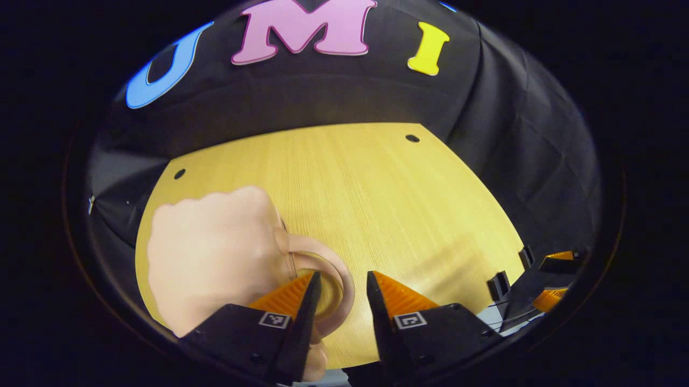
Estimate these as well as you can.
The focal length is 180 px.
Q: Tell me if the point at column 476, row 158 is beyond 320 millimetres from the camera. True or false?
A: True
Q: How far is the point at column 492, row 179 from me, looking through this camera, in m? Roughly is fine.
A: About 0.60 metres from the camera.
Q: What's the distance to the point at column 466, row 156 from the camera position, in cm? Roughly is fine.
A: Around 60 centimetres.
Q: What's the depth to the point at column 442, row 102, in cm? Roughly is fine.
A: Approximately 46 centimetres.
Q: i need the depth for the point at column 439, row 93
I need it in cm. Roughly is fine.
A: It's 43 centimetres away.
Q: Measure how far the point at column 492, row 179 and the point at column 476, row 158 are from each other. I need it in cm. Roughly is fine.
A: It's about 17 centimetres.
